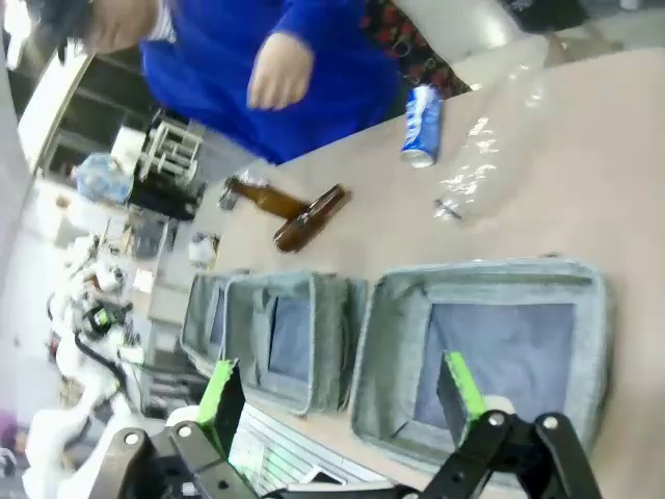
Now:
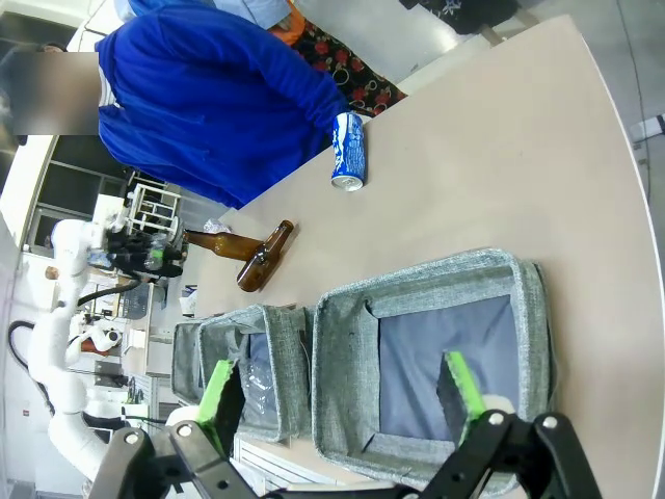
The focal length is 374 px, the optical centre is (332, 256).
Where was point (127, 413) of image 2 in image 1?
[122, 356]
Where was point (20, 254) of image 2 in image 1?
[32, 178]
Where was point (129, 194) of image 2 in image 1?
[151, 132]
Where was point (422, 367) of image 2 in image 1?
[471, 360]
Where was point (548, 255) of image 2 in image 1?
[618, 272]
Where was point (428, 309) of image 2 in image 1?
[488, 303]
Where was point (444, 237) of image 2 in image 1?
[514, 234]
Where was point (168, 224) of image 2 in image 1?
[187, 166]
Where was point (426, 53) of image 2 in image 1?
[482, 42]
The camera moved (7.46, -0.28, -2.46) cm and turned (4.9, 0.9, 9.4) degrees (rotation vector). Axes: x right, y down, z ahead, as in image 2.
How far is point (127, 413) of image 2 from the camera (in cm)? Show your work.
In image 1: (122, 356)
Lens distortion: too large to triangulate
Depth by eye ~ 200.8 cm
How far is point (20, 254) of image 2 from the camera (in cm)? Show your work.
In image 1: (32, 178)
Lens distortion: too large to triangulate
Depth by eye ~ 432.6 cm
